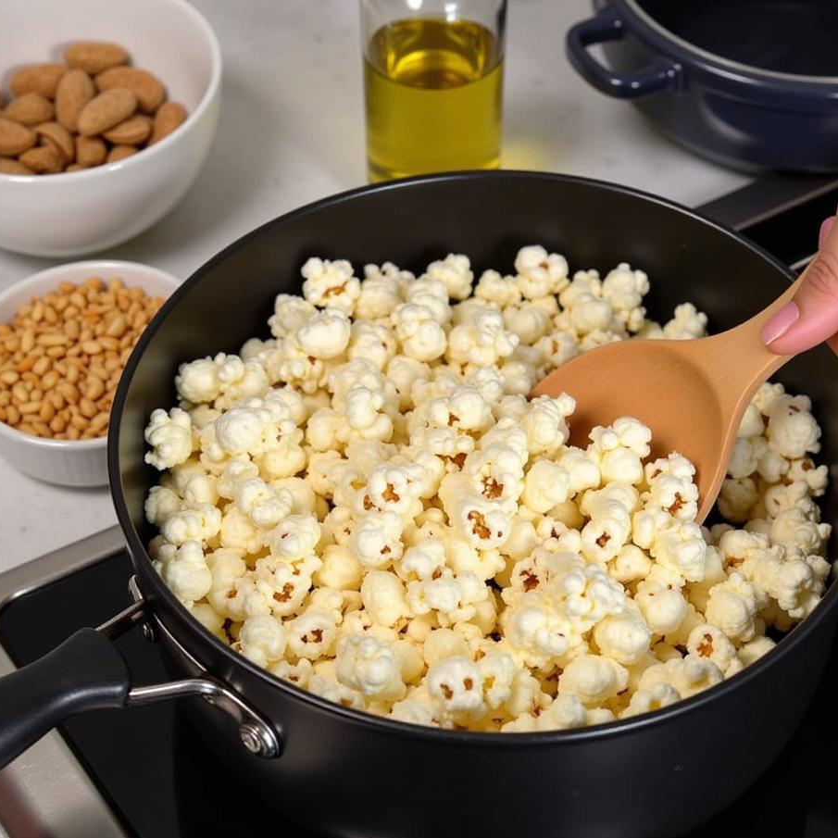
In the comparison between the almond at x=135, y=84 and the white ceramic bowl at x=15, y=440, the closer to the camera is the white ceramic bowl.
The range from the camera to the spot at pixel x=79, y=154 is 86.8 centimeters.
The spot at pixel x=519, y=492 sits 68.4 centimeters from the camera.
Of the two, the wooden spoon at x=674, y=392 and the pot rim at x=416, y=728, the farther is the wooden spoon.
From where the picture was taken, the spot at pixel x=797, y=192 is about 89.2 centimeters away.
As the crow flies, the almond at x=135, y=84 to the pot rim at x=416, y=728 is 41.2 centimeters.
